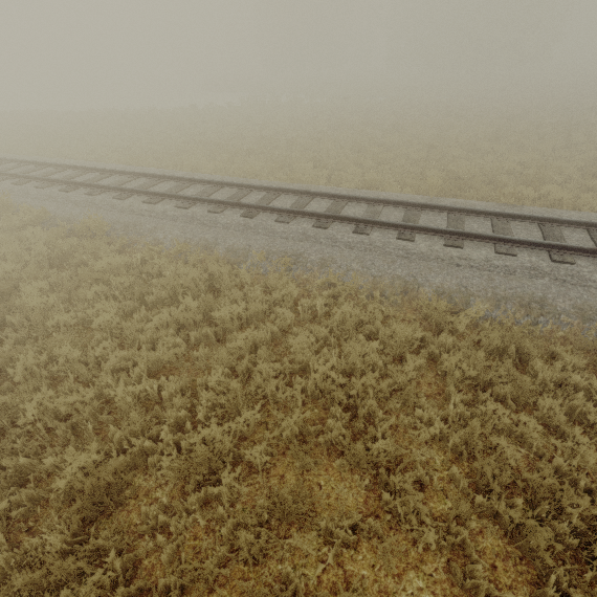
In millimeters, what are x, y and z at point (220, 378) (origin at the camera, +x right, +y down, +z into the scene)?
(-1315, 1355, 5576)

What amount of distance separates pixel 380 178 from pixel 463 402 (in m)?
9.78

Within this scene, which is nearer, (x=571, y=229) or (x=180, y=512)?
(x=180, y=512)

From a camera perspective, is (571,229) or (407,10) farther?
(407,10)

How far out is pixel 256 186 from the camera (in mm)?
11102

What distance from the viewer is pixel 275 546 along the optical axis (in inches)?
145

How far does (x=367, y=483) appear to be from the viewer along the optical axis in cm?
403

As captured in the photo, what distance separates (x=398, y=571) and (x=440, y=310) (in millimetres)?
4111

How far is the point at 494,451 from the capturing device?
4.40m

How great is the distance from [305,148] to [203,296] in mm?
13041

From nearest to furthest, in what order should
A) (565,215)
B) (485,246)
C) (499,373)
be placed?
(499,373)
(485,246)
(565,215)

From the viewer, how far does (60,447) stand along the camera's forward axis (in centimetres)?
460

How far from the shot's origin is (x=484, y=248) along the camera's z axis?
775 centimetres

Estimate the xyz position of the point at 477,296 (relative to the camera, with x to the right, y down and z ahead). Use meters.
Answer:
(3.53, -0.02, 6.66)

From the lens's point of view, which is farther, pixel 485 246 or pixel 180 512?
pixel 485 246

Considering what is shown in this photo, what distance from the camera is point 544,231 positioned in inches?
325

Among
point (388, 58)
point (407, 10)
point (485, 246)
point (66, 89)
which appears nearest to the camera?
point (485, 246)

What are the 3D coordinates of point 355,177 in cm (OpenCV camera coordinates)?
(224, -473, 1340)

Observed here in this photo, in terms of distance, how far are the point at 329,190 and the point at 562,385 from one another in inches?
343

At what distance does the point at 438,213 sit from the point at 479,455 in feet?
22.9

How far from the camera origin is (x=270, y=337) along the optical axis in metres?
6.29

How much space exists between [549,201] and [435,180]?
3826 millimetres
